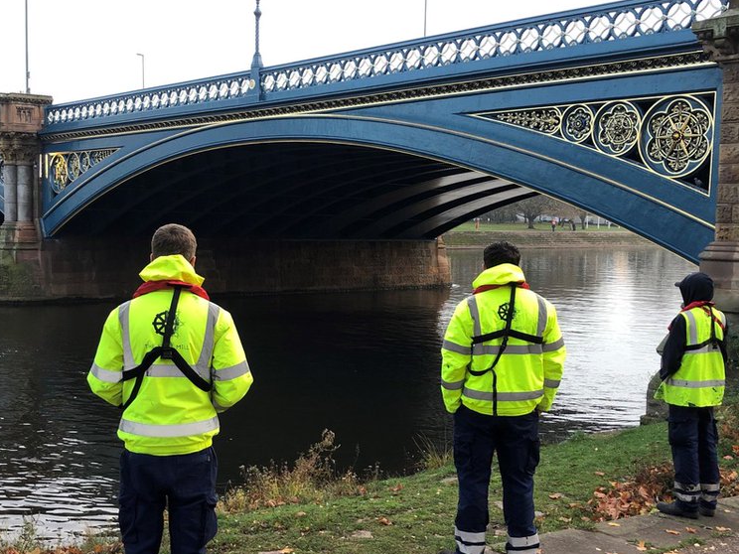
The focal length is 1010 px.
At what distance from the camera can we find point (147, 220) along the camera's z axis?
32017mm

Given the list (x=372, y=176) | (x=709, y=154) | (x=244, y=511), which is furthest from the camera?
(x=372, y=176)

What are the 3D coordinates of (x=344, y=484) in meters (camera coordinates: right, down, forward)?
(-0.22, 1.83, 8.83)

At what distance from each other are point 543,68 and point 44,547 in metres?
10.4

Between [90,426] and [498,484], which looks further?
[90,426]

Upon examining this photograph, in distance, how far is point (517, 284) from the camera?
515 centimetres

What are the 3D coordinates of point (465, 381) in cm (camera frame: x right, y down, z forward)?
(49, 53, 513)

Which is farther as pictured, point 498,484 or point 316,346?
point 316,346

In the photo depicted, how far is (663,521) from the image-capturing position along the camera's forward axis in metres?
6.21

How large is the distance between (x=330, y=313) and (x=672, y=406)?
2365cm

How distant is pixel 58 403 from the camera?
1585 centimetres

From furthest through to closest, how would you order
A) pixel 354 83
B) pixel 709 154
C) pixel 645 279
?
pixel 645 279
pixel 354 83
pixel 709 154

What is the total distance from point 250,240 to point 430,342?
39.6ft

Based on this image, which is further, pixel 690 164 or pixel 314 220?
pixel 314 220

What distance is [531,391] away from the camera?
16.6 ft

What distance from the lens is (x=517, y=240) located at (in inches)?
2976

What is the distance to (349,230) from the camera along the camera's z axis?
36933mm

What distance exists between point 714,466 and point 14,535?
607cm

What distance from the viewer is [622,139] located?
14.3 meters

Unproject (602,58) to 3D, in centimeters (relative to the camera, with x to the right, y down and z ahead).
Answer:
(324, -304, 1428)

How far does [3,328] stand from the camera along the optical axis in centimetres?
2492

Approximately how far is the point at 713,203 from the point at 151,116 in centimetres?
1599

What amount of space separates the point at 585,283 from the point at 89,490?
35.6 metres
